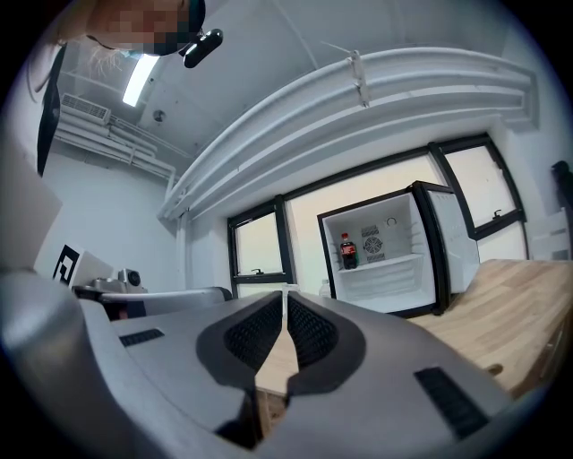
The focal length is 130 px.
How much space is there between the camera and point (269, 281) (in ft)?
4.644

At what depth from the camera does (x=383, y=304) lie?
464 millimetres

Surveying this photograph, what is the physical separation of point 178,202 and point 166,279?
47.32 inches

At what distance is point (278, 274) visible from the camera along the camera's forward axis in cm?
135.3

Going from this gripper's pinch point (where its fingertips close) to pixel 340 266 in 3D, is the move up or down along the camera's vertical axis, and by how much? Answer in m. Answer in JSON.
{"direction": "down", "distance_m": 0.131}

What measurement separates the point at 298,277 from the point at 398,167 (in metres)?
1.457

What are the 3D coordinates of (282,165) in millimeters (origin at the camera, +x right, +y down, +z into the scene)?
(-50, -599, 1250)

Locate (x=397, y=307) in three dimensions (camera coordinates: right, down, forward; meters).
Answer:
(0.419, 0.311, 0.387)

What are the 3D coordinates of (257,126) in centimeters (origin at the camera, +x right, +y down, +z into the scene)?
(-22.6, -74.9, 86.6)

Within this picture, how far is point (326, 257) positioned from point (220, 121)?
251.8cm

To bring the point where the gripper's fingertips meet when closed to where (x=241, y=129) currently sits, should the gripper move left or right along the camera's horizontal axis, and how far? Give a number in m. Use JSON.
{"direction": "left", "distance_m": 0.334}

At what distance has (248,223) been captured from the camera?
70.83 inches

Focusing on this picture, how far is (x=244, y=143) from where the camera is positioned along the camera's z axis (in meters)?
1.024

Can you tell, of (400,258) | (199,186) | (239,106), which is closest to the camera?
(400,258)

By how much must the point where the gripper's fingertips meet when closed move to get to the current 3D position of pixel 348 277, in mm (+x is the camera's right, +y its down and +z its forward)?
(321, 207, 529)

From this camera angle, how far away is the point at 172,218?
1928mm

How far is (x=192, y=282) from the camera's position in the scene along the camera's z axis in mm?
1779

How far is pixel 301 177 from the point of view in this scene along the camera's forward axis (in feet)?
4.088

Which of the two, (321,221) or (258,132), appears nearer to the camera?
(321,221)

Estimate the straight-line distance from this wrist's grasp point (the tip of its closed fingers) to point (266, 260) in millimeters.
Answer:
1509

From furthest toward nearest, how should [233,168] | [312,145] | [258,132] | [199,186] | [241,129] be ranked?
[199,186], [233,168], [312,145], [258,132], [241,129]

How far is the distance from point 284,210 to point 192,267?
1729 mm

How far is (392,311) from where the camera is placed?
37.7 cm

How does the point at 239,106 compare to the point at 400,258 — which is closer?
the point at 400,258

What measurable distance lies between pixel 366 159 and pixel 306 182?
0.620 meters

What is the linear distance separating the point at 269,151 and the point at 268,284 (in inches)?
54.66

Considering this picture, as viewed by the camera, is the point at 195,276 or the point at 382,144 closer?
the point at 382,144
